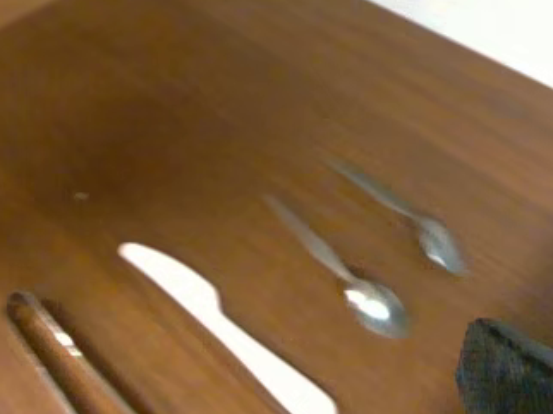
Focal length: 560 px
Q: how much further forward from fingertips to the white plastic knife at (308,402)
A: 0.161 m.
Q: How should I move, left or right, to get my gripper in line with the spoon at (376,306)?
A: Right.
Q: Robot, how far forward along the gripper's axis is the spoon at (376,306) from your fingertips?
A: 0.218 m.
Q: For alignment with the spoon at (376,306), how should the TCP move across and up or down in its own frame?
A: Right 0.117 m, then down 0.182 m.
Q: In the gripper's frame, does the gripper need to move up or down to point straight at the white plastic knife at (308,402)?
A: Down.
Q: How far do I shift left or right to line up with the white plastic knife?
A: Right 0.064 m.
